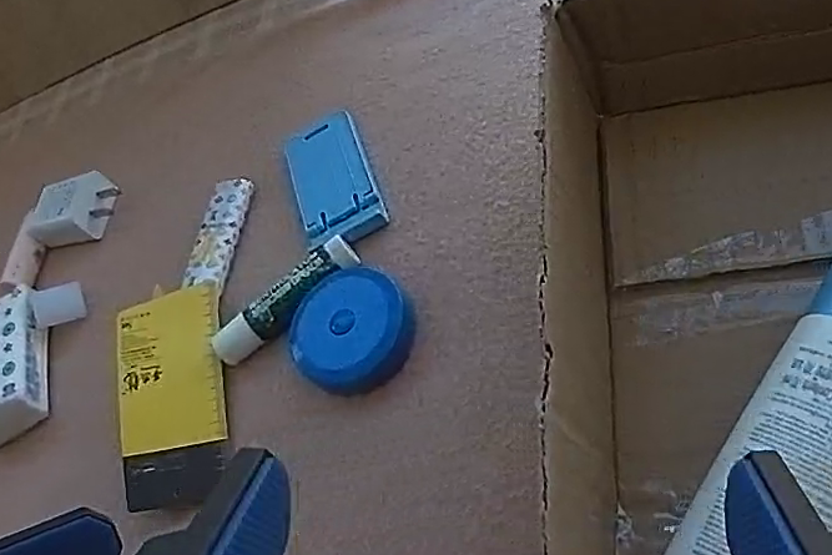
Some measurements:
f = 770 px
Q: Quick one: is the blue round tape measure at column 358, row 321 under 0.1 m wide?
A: Yes.
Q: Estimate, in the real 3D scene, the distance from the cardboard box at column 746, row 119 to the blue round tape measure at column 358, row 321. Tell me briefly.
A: 0.164 m
